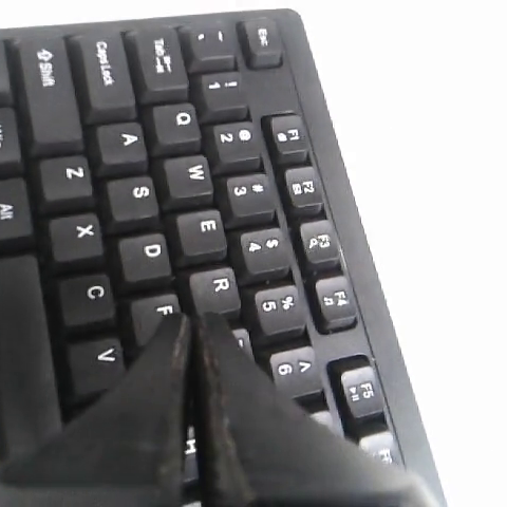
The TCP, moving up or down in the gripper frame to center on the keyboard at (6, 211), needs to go 2.5 centimeters up.
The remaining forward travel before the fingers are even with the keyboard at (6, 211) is 4.7 centimeters.
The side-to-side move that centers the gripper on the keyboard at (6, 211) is 5.4 centimeters to the left.
